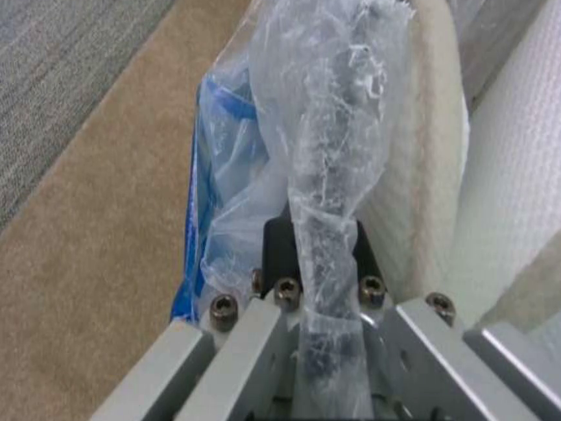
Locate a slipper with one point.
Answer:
(421,174)

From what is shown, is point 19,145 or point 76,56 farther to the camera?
point 76,56

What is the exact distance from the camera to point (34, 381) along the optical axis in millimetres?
335

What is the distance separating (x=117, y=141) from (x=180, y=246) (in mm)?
172

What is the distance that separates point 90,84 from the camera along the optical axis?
531mm

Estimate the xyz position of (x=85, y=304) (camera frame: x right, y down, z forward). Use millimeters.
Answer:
(-238, 87, 382)

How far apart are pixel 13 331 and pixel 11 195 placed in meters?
0.15

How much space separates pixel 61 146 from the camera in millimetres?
466

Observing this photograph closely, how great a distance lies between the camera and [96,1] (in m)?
0.62

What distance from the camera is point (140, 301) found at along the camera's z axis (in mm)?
400

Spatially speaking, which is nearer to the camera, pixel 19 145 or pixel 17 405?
pixel 17 405

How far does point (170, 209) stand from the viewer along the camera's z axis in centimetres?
46.8

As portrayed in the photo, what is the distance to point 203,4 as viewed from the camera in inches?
27.98

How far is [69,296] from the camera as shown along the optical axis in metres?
0.38

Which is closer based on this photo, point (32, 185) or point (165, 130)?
point (32, 185)

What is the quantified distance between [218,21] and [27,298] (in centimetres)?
53.9

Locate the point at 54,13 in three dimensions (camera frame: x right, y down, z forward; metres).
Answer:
(-0.421, -0.275, 0.581)

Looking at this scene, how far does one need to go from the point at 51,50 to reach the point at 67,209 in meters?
0.26
